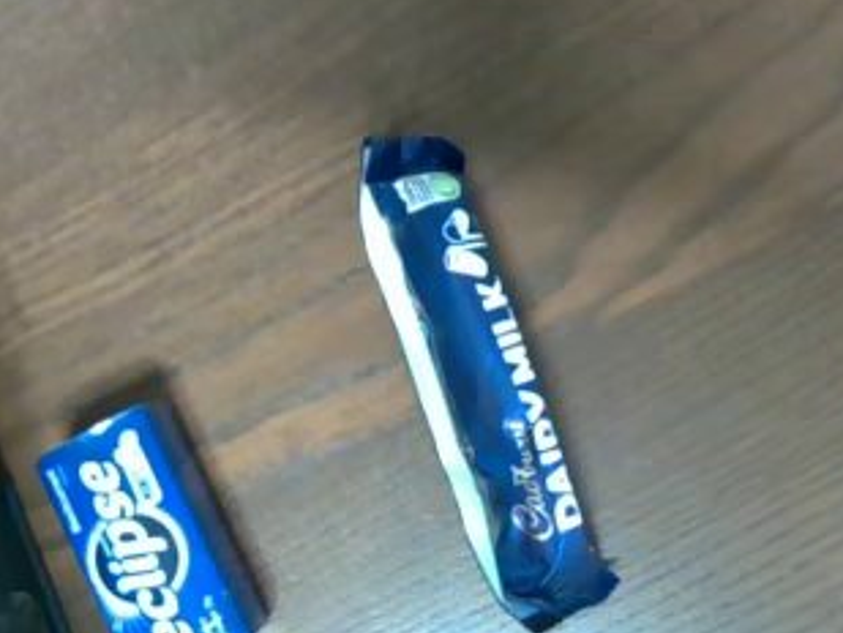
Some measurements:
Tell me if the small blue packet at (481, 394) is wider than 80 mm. nope
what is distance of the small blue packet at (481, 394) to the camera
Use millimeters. The depth is 249 mm.
